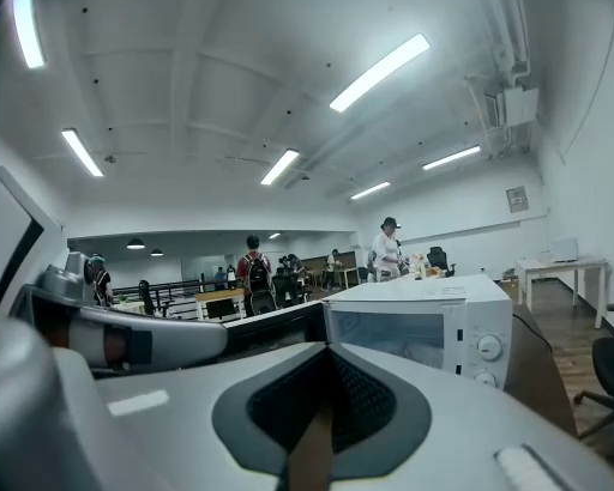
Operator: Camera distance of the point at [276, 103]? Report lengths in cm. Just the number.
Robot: 252.2
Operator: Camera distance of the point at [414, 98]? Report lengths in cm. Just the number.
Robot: 214.7
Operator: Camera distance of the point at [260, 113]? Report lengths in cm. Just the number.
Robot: 269.0
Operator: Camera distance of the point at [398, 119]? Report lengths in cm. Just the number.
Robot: 264.9
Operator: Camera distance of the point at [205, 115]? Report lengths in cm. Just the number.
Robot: 255.0
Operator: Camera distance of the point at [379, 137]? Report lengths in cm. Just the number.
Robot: 317.1
